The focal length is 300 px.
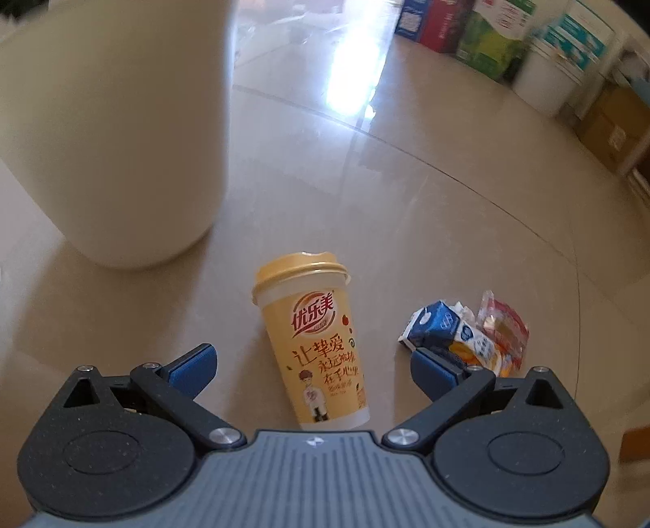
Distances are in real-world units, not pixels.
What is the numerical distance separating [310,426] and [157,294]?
0.644 ft

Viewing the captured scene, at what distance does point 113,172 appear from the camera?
16.4 cm

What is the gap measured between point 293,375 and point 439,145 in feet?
1.536

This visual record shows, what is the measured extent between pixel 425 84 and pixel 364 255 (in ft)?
1.868

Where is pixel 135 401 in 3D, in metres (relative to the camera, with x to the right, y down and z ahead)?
(-0.060, 0.038, 0.078)

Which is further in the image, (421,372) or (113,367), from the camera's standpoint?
(113,367)

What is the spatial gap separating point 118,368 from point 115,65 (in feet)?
0.838

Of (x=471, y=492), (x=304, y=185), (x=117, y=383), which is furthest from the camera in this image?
(x=304, y=185)

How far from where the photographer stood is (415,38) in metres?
0.816

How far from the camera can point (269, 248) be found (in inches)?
12.73

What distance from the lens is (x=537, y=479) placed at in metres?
0.037

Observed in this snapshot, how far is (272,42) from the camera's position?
23.67 inches

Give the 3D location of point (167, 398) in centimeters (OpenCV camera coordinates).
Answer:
(-4.2, 3.2, 7.1)

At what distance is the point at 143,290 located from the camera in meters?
0.276

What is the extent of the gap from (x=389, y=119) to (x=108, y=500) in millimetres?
582

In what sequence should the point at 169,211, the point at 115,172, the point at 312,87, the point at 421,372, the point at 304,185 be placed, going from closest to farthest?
the point at 421,372 < the point at 115,172 < the point at 169,211 < the point at 304,185 < the point at 312,87

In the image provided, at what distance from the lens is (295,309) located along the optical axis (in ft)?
0.693

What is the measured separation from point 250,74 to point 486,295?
1.894 feet

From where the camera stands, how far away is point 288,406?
0.255 metres

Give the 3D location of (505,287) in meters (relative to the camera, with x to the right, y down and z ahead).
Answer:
(0.251, 0.008, 0.359)

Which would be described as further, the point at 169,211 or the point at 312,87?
the point at 312,87

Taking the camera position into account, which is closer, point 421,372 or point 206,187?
point 421,372

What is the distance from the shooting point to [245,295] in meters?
0.295
